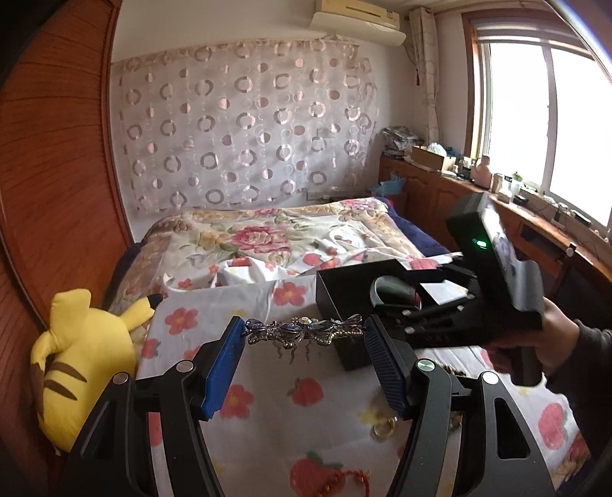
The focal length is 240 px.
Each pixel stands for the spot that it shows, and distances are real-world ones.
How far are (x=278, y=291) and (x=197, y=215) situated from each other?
106.2 cm

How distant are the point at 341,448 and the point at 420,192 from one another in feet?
6.28

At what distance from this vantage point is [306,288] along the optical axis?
1.221ft

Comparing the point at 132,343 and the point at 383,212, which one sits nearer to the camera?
the point at 132,343

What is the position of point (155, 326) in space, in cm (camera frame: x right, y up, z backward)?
(-22.2, -9.9, -28.9)

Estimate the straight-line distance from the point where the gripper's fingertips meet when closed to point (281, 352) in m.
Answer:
0.16

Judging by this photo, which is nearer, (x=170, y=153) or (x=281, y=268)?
(x=281, y=268)

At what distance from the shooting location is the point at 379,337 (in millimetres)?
95

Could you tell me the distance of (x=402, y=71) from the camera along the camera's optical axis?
163.8 centimetres

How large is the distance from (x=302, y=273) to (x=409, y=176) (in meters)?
1.53

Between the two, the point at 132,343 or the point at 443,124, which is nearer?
the point at 132,343

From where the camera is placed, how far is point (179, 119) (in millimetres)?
1446

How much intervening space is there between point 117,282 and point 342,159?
1971 millimetres

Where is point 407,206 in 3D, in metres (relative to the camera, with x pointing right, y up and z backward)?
(0.891, 0.468, -1.891)

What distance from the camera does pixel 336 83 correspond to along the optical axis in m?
1.61

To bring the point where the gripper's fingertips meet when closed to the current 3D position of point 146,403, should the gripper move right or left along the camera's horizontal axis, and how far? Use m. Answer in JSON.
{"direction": "left", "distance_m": 0.055}

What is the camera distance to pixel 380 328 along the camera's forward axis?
0.326 feet

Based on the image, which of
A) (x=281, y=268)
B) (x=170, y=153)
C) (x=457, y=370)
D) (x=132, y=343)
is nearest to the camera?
(x=457, y=370)

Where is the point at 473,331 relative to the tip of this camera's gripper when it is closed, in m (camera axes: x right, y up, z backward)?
(0.126, -0.019, -0.006)

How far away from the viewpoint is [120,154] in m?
1.39

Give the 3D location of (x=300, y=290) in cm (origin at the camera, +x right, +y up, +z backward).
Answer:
(-0.8, -4.8, -36.8)

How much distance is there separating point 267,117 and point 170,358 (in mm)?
1927

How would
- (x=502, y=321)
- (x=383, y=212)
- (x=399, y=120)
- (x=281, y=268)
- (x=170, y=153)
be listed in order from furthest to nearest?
(x=399, y=120), (x=170, y=153), (x=383, y=212), (x=281, y=268), (x=502, y=321)

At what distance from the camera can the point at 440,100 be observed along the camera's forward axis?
153.9cm

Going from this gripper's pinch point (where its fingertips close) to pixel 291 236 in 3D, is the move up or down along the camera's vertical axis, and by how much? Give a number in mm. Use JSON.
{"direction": "up", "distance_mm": 145}

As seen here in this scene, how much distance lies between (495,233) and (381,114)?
2290 millimetres

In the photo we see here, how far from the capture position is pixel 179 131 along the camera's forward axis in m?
1.50
